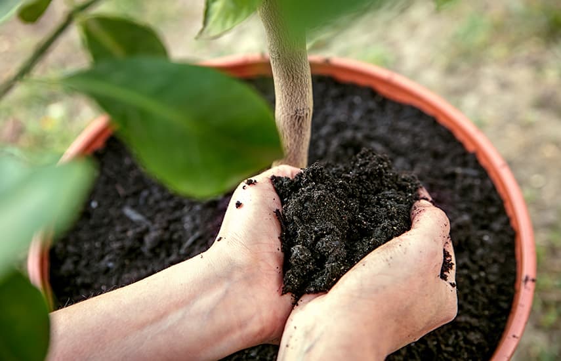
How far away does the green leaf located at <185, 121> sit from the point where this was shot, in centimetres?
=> approx. 39.0 centimetres
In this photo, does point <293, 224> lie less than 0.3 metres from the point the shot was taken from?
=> no
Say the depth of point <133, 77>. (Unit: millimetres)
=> approx. 399 millimetres
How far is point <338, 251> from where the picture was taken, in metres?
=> approx. 0.549 metres
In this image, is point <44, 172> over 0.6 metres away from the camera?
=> no
